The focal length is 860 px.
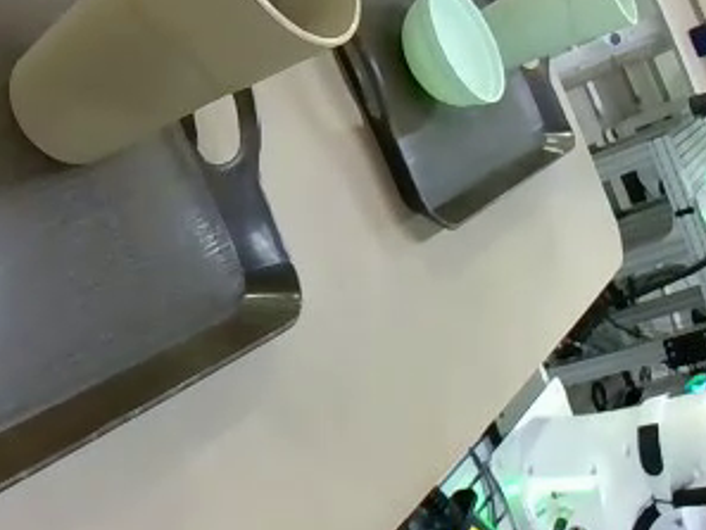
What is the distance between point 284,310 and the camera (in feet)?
1.801

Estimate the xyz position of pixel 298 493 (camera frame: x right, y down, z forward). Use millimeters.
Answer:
(-35, 153, 564)

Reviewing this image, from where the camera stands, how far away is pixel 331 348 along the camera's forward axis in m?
0.647

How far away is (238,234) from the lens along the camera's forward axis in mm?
559

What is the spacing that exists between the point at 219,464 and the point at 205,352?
72 mm

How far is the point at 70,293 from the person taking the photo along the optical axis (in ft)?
1.423

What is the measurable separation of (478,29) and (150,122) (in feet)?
1.612

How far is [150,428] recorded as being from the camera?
1.522ft

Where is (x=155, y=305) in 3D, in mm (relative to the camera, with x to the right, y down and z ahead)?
(-113, 23, 486)

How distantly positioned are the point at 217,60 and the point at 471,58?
467mm

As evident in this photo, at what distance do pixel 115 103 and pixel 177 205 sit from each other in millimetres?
139

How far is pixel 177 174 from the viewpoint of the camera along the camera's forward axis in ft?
1.757

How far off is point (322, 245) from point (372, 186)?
0.111 meters

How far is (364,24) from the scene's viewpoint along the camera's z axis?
0.745 metres

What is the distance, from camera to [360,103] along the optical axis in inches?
30.11

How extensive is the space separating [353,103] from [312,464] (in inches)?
13.15

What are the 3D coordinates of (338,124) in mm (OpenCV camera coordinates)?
(-11, -120, 733)

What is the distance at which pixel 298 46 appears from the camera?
1.141 feet
